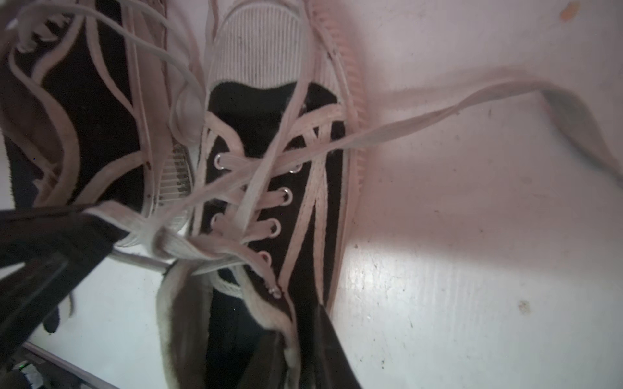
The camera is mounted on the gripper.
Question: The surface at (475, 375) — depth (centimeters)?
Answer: about 13.5 cm

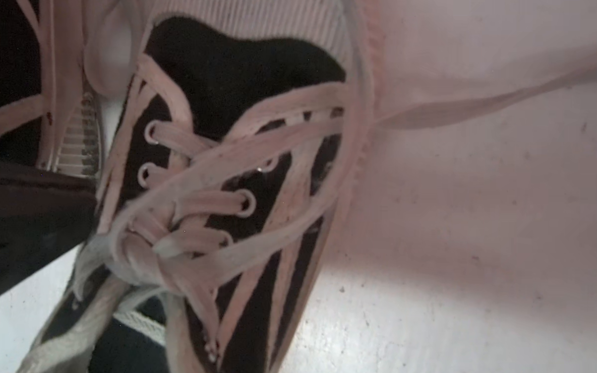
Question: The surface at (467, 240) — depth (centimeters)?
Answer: about 15.4 cm

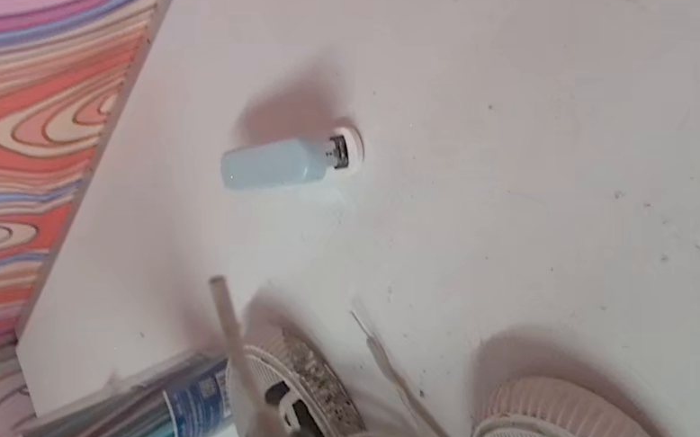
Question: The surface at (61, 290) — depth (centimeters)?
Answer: about 72.7 cm

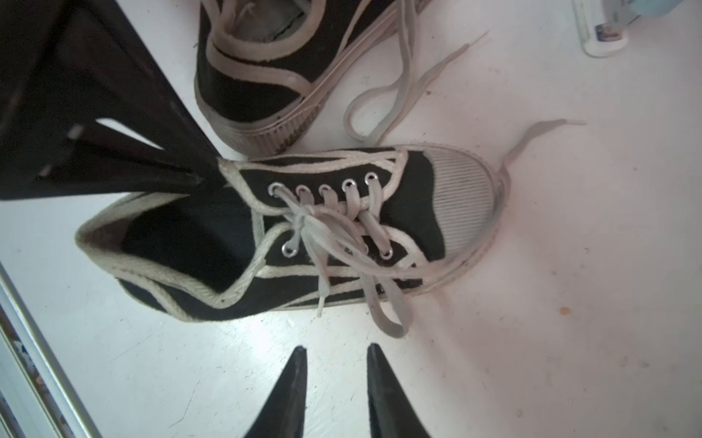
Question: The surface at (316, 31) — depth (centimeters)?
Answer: about 14.7 cm

